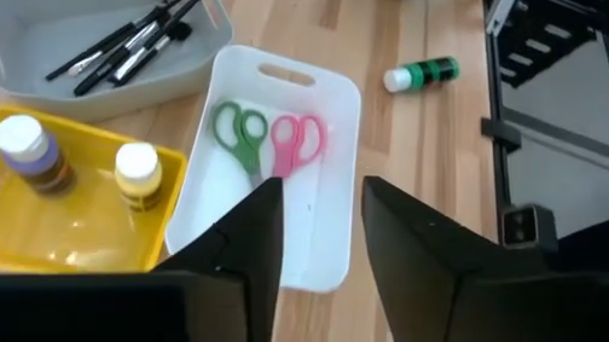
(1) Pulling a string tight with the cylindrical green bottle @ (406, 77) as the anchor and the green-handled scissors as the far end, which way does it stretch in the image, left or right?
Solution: Left.
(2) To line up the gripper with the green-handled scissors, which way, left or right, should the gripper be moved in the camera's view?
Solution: Left.
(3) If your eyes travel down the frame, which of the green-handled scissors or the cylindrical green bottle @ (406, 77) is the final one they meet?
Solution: The green-handled scissors.
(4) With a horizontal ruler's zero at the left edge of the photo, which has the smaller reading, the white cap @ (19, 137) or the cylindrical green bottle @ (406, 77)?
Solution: The white cap.
